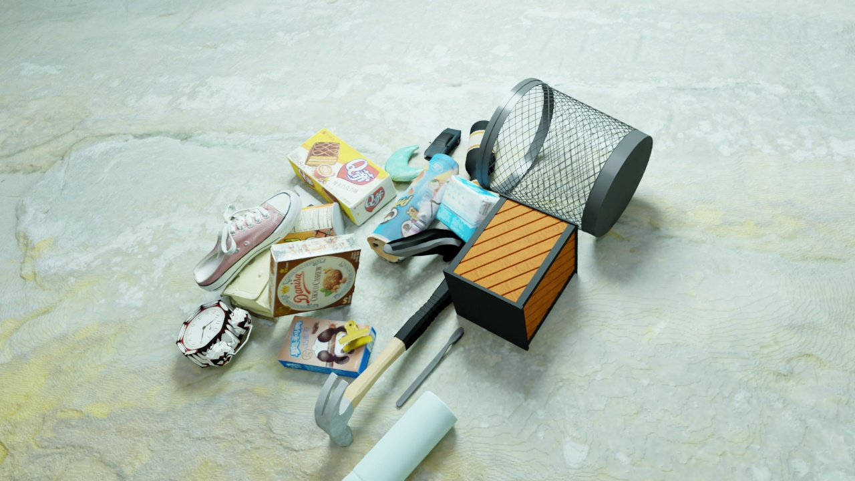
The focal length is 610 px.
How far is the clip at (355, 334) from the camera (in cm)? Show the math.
Opposite edges: (339, 342), (369, 329)
Actual size across the line of sight ≈ 5.4 cm
Size in pixels = sqrt((369 - 339)^2 + (342 - 329)^2) = 33 px
Depth = focal length * actual size / size in pixels = 610 * 5.4 / 33 = 99.8 cm
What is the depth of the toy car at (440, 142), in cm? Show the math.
Opposite edges: (457, 129), (429, 160)
Actual size across the line of sight ≈ 8.6 cm
Size in pixels = sqrt((457 - 429)^2 + (160 - 129)^2) = 42 px
Depth = focal length * actual size / size in pixels = 610 * 8.6 / 42 = 124.9 cm
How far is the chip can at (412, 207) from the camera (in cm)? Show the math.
Opposite edges: (454, 161), (379, 256)
Actual size across the line of sight ≈ 23.1 cm
Size in pixels = sqrt((454 - 379)^2 + (256 - 161)^2) = 121 px
Depth = focal length * actual size / size in pixels = 610 * 23.1 / 121 = 116.5 cm
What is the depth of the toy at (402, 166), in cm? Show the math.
Opposite edges: (384, 168), (421, 168)
Actual size across the line of sight ≈ 7.7 cm
Size in pixels = 421 - 384 = 37 px
Depth = focal length * actual size / size in pixels = 610 * 7.7 / 37 = 126.9 cm
